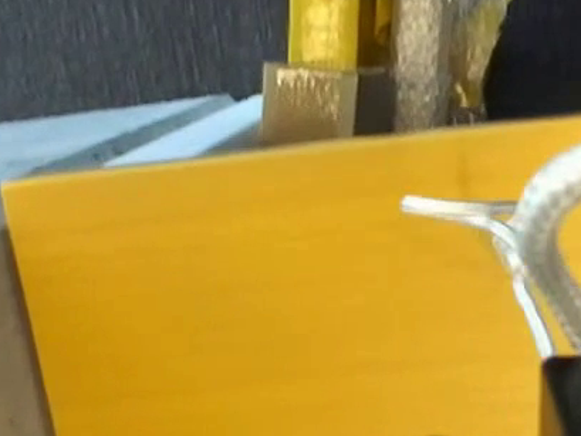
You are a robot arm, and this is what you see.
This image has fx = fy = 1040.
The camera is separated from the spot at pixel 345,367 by 66.2 cm.
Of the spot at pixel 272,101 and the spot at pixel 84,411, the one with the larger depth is the spot at pixel 272,101.
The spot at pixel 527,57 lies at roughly 134.7 cm from the camera.
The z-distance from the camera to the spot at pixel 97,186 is 67.3 cm.
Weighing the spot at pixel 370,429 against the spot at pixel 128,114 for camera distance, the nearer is the spot at pixel 370,429.
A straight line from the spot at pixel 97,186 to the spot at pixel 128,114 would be 71.2 cm long.
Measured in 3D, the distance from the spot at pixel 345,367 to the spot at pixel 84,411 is 17.7 cm.
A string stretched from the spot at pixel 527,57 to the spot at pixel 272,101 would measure 48.5 cm.
